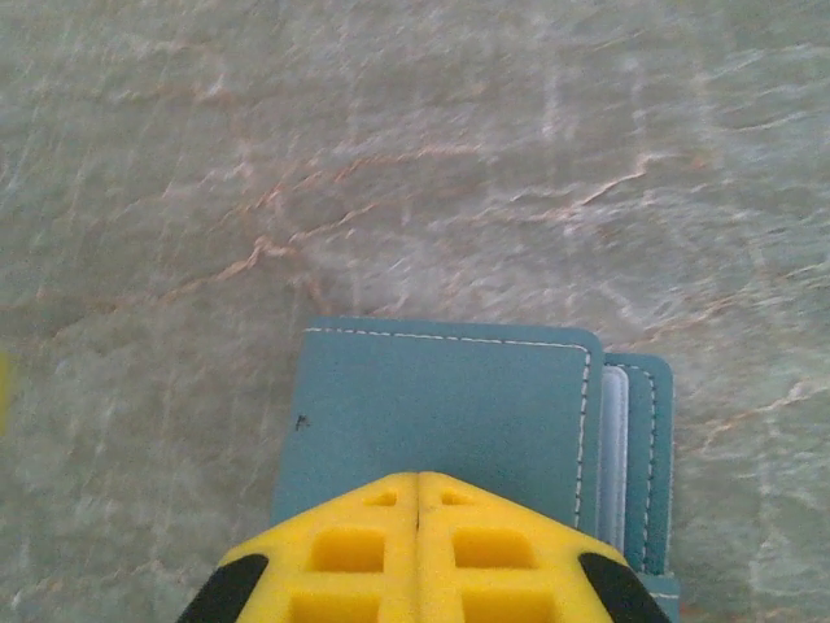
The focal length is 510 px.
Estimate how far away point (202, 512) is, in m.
0.133
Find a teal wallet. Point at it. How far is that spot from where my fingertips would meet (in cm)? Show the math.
Where the fingertips would meet: pixel (422, 498), depth ≈ 9.3 cm
Teal wallet: pixel (551, 422), depth ≈ 9.4 cm
Forward = object depth - fingertip depth = 9.4 - 9.3 = 0.1 cm
Right of the fingertips ≈ 2.4 cm
Down from the fingertips ≈ -1.4 cm
Total distance = √(forward² + right² + down²) = √(0.1² + 2.4² + (-1.4)²) = 2.8 cm
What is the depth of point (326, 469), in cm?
10.8
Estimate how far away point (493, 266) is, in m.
0.125
